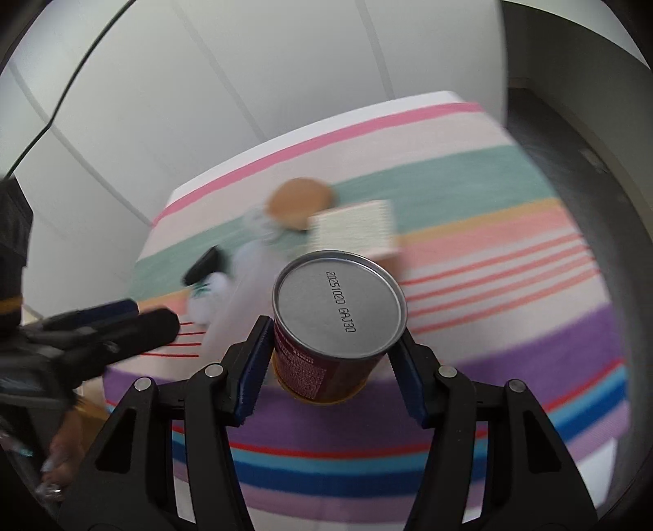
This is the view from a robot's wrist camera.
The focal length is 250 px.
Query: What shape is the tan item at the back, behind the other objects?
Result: rounded, like a disc
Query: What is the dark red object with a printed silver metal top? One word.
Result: can
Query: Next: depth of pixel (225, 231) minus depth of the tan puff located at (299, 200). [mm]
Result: 55 mm
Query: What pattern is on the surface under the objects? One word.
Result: stripes
